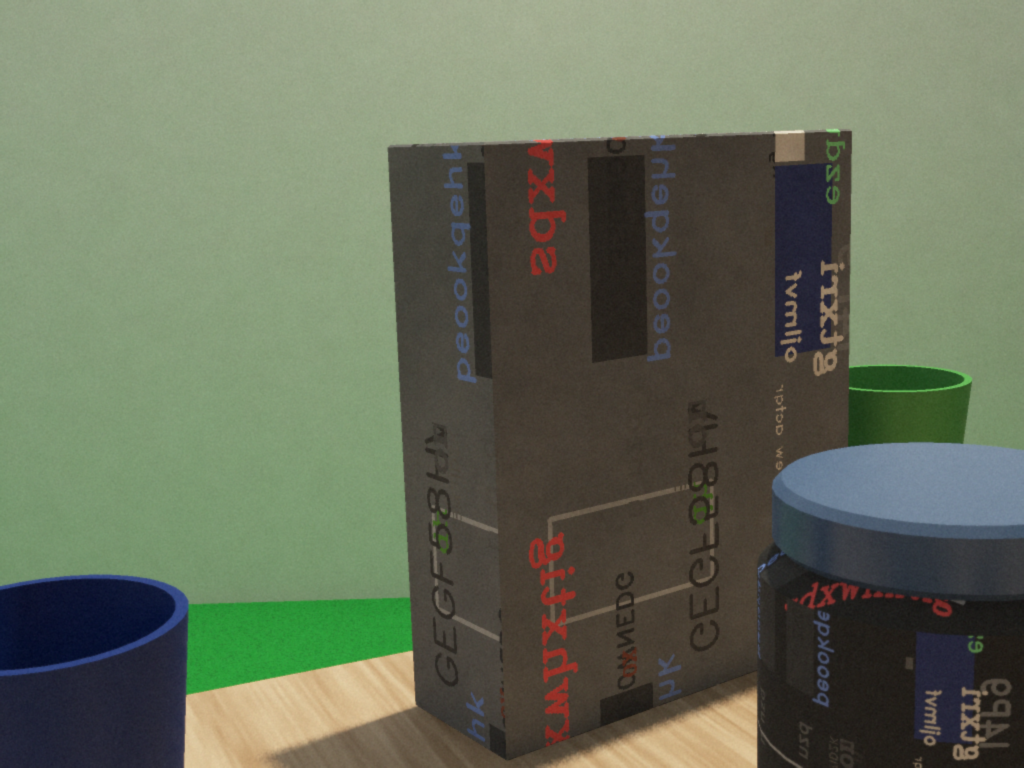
Query: The box at pixel (x=606, y=409) is less than 0.2 metres from camera, true?
Result: no
Query: Tell me whether the spot at (x=817, y=753) is closer to the camera than the spot at (x=156, y=47).
Result: yes
Query: Give me the range from the camera to the spot at (x=929, y=260). Answer in m.
Result: 3.05
Query: How far back from the lens is the spot at (x=663, y=2)? Answer in m.
Result: 2.95
Query: How far does the spot at (x=438, y=518) lie from the point of view of this shot? Answer in m.
Result: 0.46
